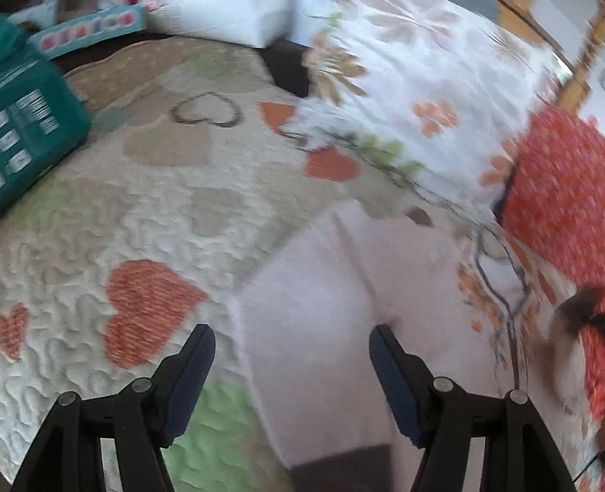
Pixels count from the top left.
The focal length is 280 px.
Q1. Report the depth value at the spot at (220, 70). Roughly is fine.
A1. About 45 centimeters.

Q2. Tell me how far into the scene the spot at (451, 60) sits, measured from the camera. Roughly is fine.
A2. The camera is 32 centimeters from the spot at (451, 60).

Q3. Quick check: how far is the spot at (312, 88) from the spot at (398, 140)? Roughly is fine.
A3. I get 16 centimeters.

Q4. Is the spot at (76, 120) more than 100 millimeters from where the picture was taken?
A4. Yes

